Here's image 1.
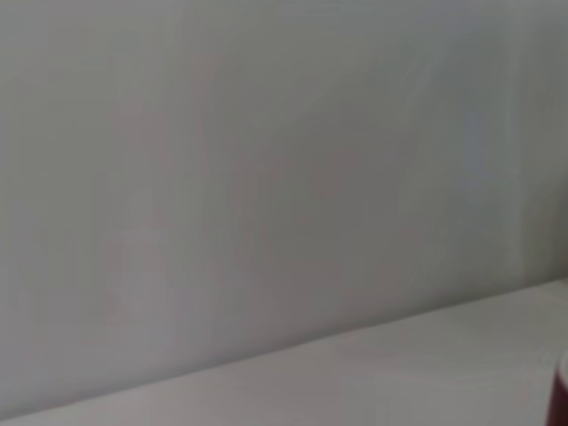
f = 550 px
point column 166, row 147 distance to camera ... 394 mm.
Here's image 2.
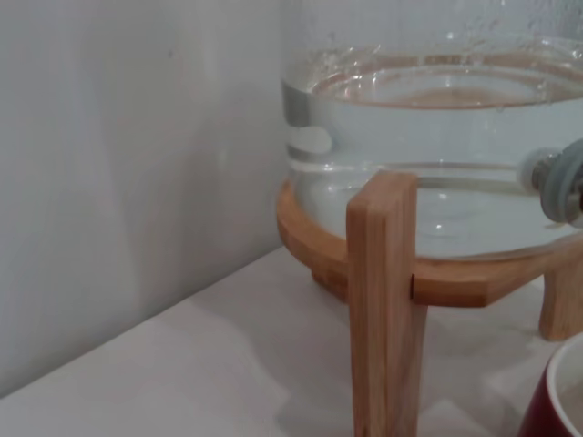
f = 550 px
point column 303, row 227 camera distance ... 247 mm.
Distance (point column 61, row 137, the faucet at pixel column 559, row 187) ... 245 mm.
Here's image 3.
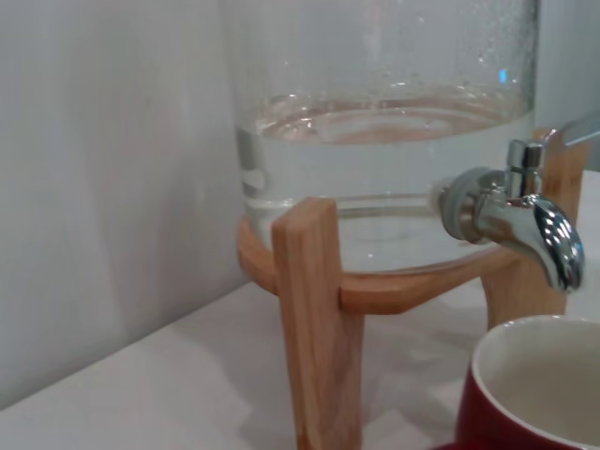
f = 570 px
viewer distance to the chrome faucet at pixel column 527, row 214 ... 219 mm.
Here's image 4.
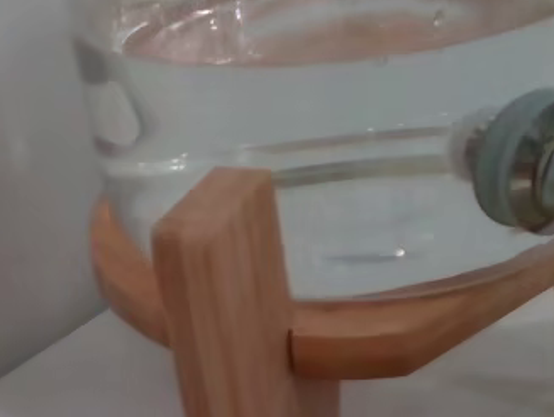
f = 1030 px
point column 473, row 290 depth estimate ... 247 mm.
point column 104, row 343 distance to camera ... 430 mm.
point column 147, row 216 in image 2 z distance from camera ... 358 mm.
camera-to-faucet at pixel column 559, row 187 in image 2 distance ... 194 mm.
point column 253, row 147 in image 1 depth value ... 418 mm.
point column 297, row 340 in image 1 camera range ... 459 mm.
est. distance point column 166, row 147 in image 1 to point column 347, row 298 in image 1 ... 197 mm.
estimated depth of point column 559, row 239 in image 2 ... 215 mm.
